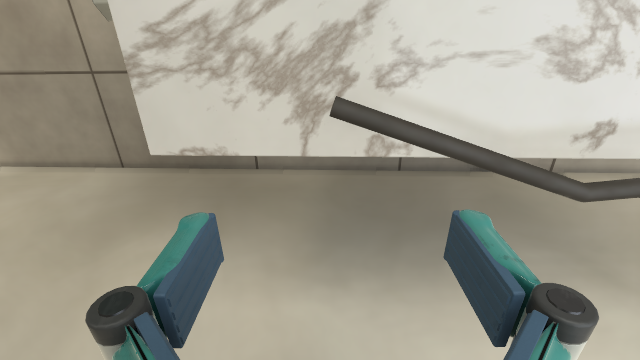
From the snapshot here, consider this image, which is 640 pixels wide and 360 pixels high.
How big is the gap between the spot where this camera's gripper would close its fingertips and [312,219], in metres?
0.865

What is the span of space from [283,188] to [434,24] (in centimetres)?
96.0

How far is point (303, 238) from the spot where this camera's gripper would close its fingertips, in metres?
0.787

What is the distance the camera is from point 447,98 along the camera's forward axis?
293 millimetres

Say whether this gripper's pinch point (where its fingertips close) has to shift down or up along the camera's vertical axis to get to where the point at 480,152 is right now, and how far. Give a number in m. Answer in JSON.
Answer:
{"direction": "up", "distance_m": 0.044}

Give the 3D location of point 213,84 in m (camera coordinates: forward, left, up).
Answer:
(0.302, 0.102, 0.092)

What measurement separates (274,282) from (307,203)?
372 mm

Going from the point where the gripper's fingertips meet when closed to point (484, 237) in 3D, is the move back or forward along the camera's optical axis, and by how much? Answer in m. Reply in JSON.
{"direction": "back", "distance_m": 0.024}

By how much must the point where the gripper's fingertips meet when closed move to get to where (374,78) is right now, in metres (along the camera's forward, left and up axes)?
(0.155, -0.045, 0.117)

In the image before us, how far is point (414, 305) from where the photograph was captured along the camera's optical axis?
68.6 cm

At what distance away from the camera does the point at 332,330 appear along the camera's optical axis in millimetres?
634

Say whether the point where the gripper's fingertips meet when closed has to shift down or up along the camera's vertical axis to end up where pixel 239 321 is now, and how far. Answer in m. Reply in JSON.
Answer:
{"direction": "down", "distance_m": 0.273}

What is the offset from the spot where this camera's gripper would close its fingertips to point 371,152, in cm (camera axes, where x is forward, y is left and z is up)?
(18.8, -4.7, 5.1)

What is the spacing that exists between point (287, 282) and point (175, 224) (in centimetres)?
45.1

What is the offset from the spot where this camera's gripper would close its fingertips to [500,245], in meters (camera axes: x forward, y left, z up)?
(-0.028, -0.055, 0.001)

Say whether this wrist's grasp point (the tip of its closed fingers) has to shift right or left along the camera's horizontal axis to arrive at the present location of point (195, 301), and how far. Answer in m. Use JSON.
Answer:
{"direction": "left", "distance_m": 0.049}

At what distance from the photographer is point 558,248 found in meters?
0.847

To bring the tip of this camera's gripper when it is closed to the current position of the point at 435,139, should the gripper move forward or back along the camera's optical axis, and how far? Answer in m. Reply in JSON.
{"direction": "forward", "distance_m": 0.099}

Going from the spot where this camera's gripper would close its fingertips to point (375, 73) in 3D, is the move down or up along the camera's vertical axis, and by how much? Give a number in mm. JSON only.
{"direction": "up", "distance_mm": 121}

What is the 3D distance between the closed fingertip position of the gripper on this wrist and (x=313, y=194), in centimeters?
100.4
